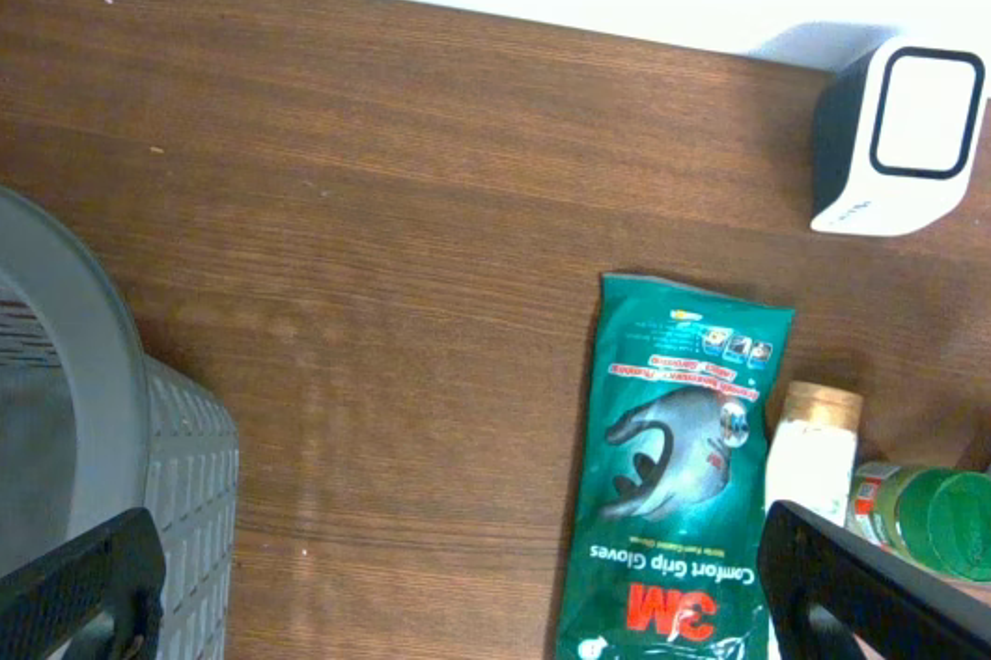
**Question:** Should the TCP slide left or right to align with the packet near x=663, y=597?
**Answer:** right

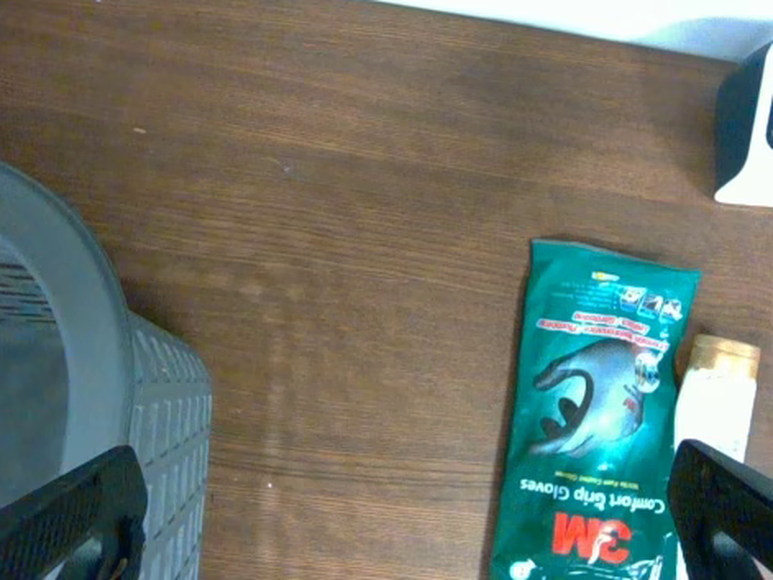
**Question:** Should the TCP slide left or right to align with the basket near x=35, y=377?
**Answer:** left

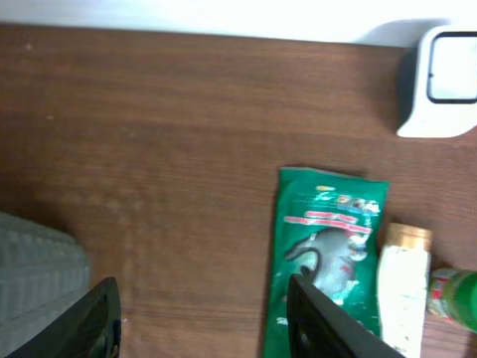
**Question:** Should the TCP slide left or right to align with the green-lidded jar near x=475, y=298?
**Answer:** right

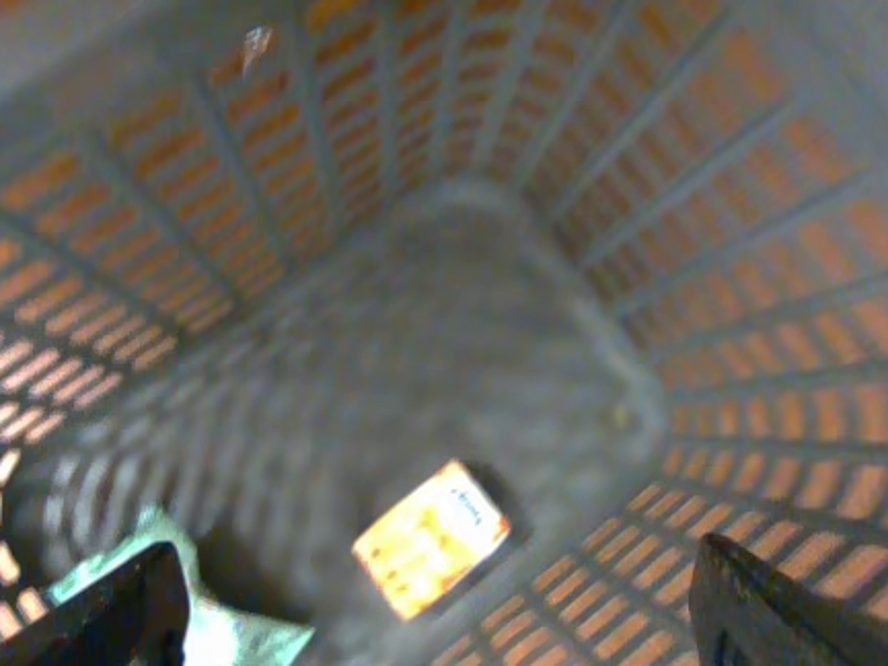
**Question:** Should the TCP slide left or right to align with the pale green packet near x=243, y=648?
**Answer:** left

